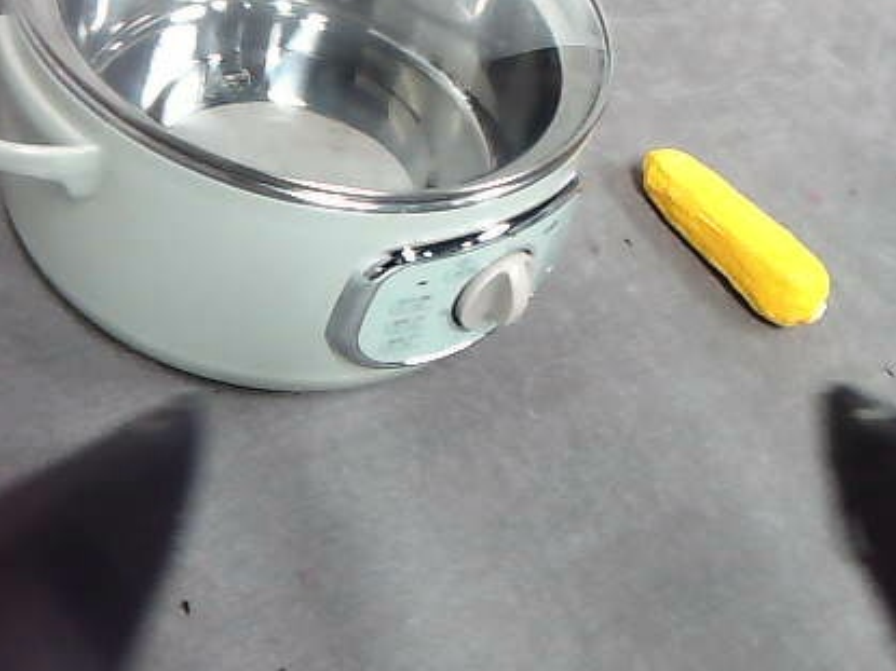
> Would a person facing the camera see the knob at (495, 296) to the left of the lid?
Yes
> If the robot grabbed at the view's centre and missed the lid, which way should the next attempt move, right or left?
Left
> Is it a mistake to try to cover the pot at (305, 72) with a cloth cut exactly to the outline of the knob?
Yes
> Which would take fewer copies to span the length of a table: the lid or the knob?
The lid
